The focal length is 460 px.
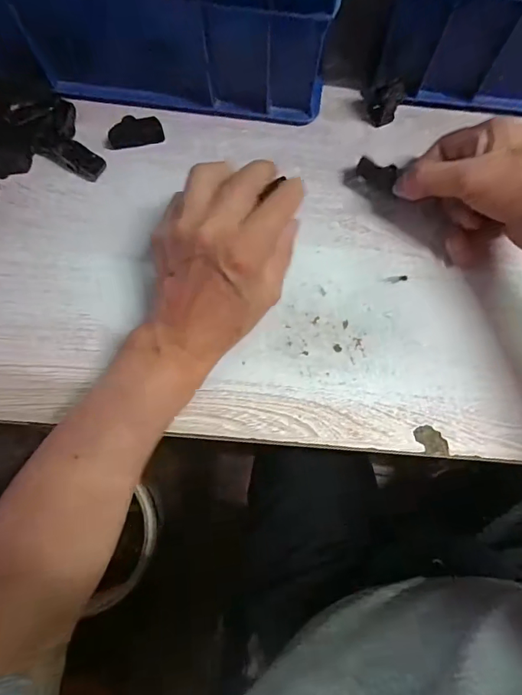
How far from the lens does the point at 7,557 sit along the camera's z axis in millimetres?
259

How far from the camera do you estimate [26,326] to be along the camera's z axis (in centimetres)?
36.4

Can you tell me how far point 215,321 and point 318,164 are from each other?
0.19 metres

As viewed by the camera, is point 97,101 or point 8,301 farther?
point 97,101

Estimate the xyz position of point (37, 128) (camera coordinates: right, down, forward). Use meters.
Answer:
(-0.196, -0.192, 0.399)

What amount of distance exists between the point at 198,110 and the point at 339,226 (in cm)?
16.7

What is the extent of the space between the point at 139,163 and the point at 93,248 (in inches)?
3.31

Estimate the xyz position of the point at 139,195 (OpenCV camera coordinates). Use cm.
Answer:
(-10.4, -13.1, 39.2)

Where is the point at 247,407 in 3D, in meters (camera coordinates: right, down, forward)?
(-0.010, 0.046, 0.349)

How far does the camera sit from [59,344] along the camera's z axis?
1.186 ft

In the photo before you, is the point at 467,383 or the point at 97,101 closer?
the point at 467,383

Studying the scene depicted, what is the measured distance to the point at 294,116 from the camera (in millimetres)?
405

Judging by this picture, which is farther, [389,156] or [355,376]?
[389,156]

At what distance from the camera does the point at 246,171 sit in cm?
31.9

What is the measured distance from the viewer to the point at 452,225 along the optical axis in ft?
1.24

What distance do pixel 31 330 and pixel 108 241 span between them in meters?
0.10

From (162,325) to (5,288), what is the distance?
158mm

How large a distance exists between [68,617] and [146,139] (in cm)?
36.4

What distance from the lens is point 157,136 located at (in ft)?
1.31

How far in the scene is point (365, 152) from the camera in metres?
0.40

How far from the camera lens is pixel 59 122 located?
15.73 inches
